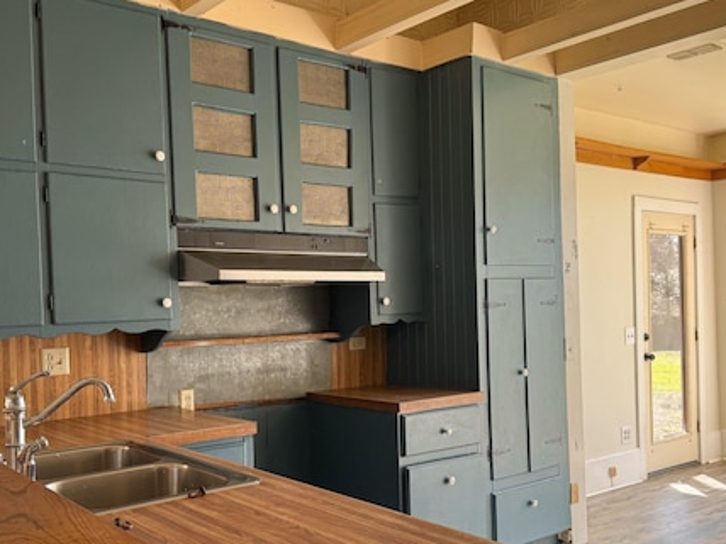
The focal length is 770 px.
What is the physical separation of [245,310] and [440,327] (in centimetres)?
100

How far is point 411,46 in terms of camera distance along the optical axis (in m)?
3.99

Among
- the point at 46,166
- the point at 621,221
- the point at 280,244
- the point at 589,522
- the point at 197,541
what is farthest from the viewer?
the point at 621,221

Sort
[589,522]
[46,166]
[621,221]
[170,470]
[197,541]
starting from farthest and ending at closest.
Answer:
[621,221], [589,522], [46,166], [170,470], [197,541]

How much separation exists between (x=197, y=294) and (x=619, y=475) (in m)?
3.83

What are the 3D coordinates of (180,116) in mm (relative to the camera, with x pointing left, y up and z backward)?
(726, 619, -3040)

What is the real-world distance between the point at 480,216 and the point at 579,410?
4.43 feet

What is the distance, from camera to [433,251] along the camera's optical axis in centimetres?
395

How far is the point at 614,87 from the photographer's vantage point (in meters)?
5.36

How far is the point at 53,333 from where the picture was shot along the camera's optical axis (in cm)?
265

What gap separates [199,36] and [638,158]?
4.03 m

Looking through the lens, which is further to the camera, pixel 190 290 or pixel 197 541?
pixel 190 290

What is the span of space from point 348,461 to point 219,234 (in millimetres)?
1263

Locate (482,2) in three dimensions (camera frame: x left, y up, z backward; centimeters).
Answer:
(-65, 148, -439)

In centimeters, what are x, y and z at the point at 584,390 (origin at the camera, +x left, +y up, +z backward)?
(-159, -86, -568)

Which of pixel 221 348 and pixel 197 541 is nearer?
pixel 197 541

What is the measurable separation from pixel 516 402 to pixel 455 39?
6.01 ft

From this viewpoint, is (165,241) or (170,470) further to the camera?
(165,241)

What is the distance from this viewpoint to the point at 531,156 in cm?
410

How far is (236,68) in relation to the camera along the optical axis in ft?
10.7

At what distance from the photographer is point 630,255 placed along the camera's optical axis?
241 inches

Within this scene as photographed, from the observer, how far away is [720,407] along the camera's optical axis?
695 cm

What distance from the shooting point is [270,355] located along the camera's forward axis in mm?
3687
